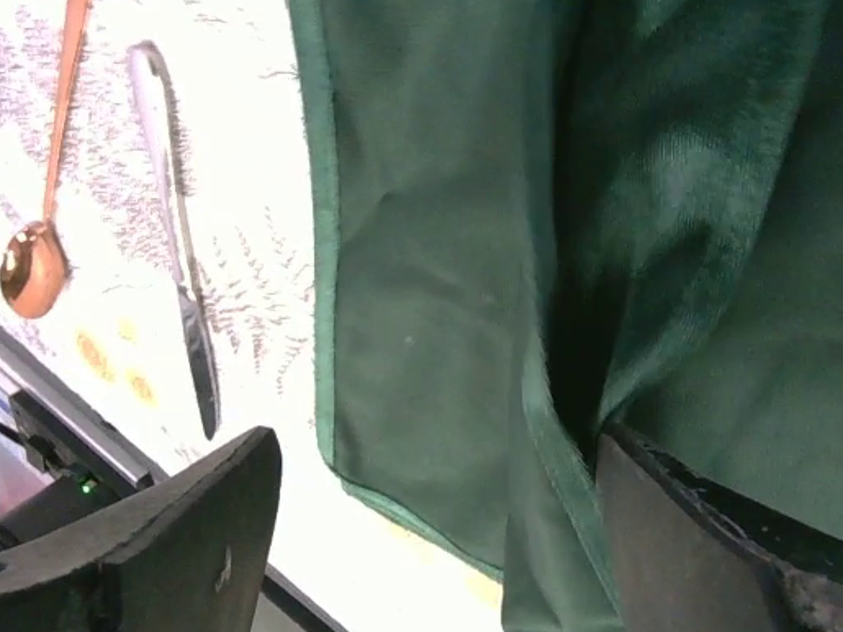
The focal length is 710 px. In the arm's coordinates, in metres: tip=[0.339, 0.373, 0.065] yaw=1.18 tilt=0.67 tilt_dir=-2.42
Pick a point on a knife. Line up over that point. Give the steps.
Knife: pixel (151, 84)
Going straight down, the gripper lands at: (568, 314)
Offset right in the picture ≈ -0.160 m
Offset up in the picture ≈ 0.039 m
Picture right, in the arm's axes = (cos(yaw), sin(yaw)) = (cos(1.18), sin(1.18)) = (0.381, 0.925)
Picture up, in the arm's axes = (-sin(yaw), cos(yaw)) = (-0.925, 0.381)
Move = offset right · picture right + offset up · picture up = -0.160 · (0.381, 0.925) + 0.039 · (-0.925, 0.381) = (-0.097, -0.133) m
Goal = tip + move = (0.339, 0.373) + (-0.097, -0.133) = (0.242, 0.240) m
Length of the move = √((-0.097)² + (-0.133)²) = 0.165 m
Already lined up (within 0.02 m)? 0.165 ≥ 0.02, so no
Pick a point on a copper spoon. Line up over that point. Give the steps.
Copper spoon: pixel (36, 261)
Going straight down, the gripper lands at: (568, 314)
Offset right in the picture ≈ -0.281 m
Offset up in the picture ≈ -0.060 m (measured parallel to the ground, though from here the point appears above the landing spot)
Picture right, in the arm's axes = (cos(yaw), sin(yaw)) = (cos(1.18), sin(1.18)) = (0.381, 0.925)
Picture up, in the arm's axes = (-sin(yaw), cos(yaw)) = (-0.925, 0.381)
Move = offset right · picture right + offset up · picture up = -0.281 · (0.381, 0.925) + (-0.060) · (-0.925, 0.381) = (-0.052, -0.283) m
Goal = tip + move = (0.339, 0.373) + (-0.052, -0.283) = (0.287, 0.090) m
Length of the move = √((-0.052)² + (-0.283)²) = 0.288 m
Already lined up (within 0.02 m)? 0.288 ≥ 0.02, so no
